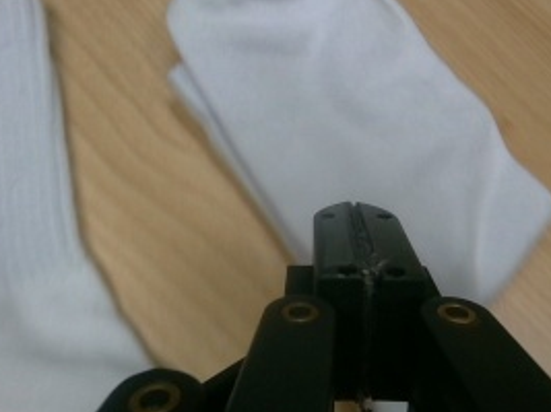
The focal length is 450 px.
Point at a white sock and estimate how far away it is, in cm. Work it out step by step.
Location: (339, 114)
Endpoints: (258, 201), (444, 64)
Apparent size = sqrt((444 - 258)^2 + (201 - 64)^2) = 231 px
True size ≈ 8.1 cm
Depth = focal length * true size / apparent size = 450 * 8.1 / 231 = 15.8 cm
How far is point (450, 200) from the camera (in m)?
0.139
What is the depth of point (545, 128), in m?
0.167
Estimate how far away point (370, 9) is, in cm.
15.7
